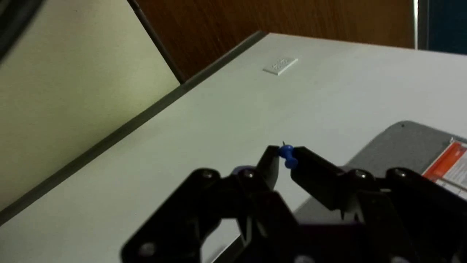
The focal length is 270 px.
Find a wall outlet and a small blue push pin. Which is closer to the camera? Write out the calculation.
Wall outlet: at (284, 62), depth ≈ 119.3 cm
Small blue push pin: at (289, 159), depth ≈ 15.9 cm
Comparison: 15.9 < 119.3
Answer: small blue push pin
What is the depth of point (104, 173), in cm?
110.6
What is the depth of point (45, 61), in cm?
115.4
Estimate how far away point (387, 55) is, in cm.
94.1
